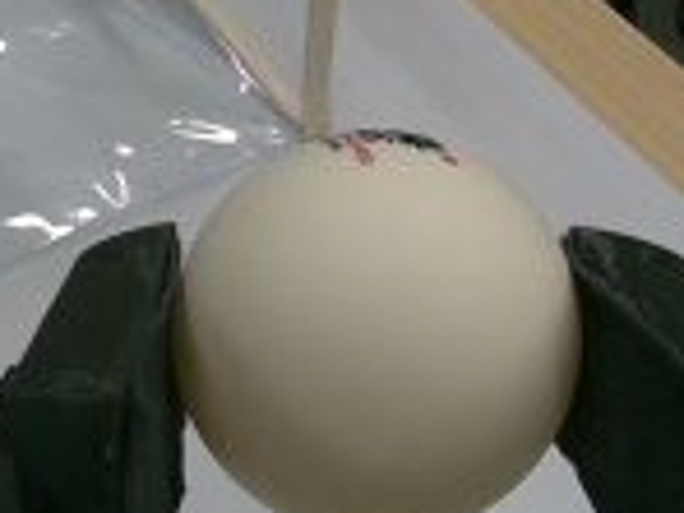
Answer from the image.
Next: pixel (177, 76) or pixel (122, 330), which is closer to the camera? pixel (122, 330)
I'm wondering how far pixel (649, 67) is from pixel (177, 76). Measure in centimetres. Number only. 23.8
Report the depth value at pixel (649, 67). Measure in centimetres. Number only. 49.1
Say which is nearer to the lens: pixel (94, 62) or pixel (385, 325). pixel (385, 325)
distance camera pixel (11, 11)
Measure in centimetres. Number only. 38.3
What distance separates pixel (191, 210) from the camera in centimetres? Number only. 34.4
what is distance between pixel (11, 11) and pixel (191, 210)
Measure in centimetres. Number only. 11.7
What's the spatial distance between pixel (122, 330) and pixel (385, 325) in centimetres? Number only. 2.1
